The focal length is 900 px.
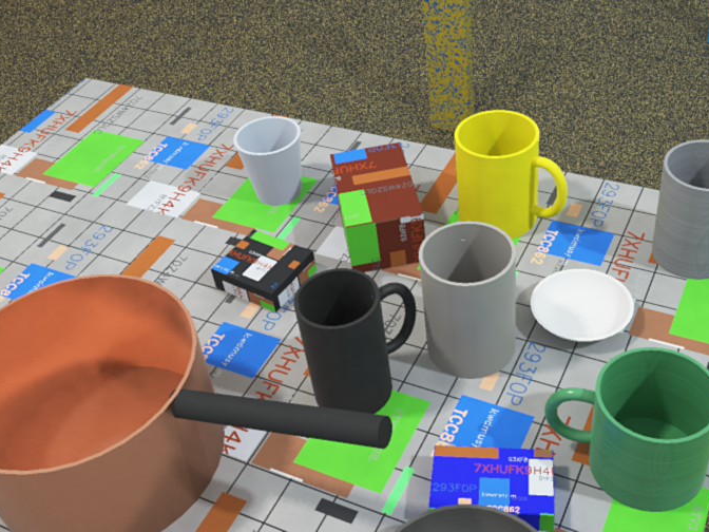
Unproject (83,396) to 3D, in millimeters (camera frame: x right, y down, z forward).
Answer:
(-243, 117, 820)

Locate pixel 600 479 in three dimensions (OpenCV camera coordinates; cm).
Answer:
(18.9, 16.4, 68.5)

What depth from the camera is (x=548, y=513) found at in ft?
2.147

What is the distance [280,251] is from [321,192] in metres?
0.133

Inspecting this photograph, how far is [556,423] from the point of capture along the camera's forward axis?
69.6 centimetres

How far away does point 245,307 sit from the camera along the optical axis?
34.90 inches

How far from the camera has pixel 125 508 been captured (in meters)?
0.673

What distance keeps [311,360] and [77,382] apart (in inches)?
9.52

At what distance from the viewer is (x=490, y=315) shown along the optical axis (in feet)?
2.415

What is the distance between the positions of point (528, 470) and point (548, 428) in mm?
65

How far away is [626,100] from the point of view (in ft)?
7.659

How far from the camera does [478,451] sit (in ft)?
2.302

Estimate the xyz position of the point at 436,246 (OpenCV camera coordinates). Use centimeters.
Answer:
(7.0, -1.7, 77.2)

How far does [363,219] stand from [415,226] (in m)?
0.051

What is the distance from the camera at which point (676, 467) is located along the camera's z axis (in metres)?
0.632

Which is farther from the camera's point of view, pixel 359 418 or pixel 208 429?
pixel 208 429

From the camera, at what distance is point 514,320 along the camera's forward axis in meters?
0.774

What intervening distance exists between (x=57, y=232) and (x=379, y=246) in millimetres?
376

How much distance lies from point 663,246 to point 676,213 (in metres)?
0.047
